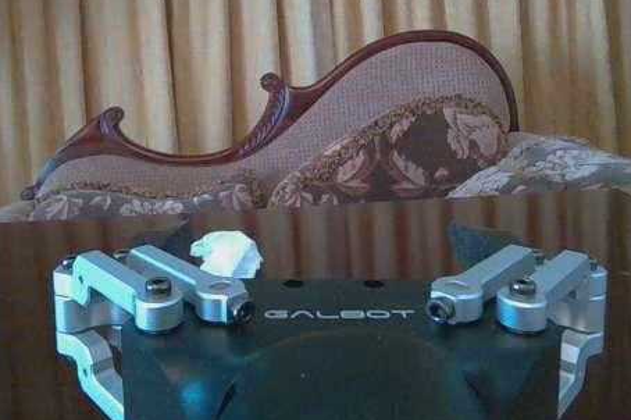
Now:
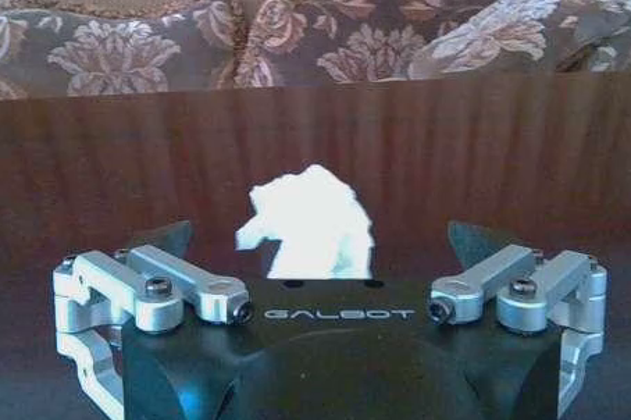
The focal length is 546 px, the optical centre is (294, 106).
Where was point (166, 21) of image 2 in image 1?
[196, 200]
